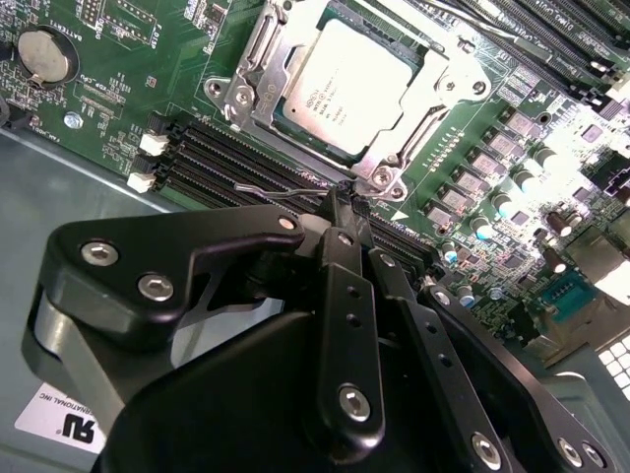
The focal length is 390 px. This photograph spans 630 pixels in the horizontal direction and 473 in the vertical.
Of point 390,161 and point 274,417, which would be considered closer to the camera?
point 274,417

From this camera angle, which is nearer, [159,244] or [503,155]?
[159,244]

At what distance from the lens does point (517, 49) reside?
0.486ft

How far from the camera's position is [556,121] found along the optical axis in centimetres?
16.3

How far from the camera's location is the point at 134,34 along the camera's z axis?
0.513ft

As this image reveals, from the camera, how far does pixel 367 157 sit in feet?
0.555

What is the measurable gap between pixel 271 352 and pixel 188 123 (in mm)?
125

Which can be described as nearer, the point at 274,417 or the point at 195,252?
the point at 274,417

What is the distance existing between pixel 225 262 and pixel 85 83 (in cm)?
13.0

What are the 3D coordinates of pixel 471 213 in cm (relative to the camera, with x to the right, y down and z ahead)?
(7.7, -1.0, 18.9)

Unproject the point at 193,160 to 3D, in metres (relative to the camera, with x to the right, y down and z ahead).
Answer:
(-0.056, -0.035, 0.181)

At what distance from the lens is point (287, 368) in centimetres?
7.3

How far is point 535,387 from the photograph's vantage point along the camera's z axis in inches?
3.66

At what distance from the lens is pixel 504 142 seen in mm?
162

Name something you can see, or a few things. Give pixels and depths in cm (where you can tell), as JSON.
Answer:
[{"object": "thin wire locking lever", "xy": [281, 193]}, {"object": "cpu cover", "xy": [257, 48], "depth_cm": 15.0}, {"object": "coin battery", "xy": [45, 54], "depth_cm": 15.7}]

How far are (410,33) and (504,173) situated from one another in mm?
76

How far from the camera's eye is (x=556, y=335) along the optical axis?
0.665 ft

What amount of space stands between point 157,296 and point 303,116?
4.42 inches
